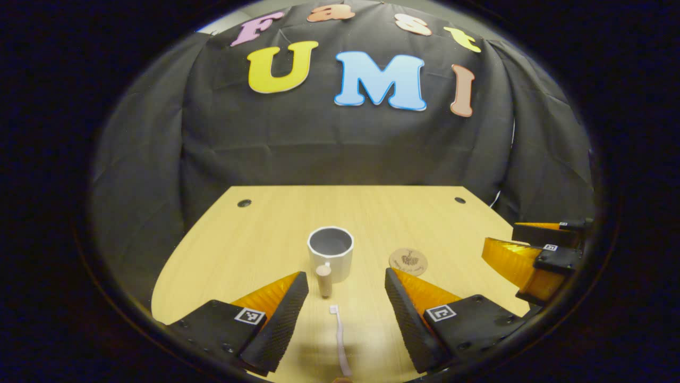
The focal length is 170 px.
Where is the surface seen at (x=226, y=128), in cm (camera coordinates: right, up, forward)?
(-52.0, 35.3, 58.8)

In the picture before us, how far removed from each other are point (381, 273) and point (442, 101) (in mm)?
780

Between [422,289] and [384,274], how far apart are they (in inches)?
9.99

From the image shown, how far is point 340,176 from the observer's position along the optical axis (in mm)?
730

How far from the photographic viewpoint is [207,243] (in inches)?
13.90

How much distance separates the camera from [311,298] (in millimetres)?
260

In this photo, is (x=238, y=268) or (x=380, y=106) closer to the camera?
(x=238, y=268)

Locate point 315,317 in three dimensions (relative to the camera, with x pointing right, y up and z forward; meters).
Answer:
(-0.043, -0.235, 0.219)

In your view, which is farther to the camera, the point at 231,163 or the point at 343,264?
the point at 231,163

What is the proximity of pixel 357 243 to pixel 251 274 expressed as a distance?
0.877 feet

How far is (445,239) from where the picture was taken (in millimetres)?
404

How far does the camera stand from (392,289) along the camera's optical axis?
0.345ft

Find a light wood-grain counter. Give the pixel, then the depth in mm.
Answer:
(265, 234), 422 mm

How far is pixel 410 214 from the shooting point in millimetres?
525

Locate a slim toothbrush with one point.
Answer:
[338,335]

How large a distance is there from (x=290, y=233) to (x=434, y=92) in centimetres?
84.1

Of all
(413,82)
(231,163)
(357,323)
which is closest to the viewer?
(357,323)

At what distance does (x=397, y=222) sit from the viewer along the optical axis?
0.489m

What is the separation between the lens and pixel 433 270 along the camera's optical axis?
312 mm

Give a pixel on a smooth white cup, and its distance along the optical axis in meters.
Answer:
[330, 251], 0.323 meters
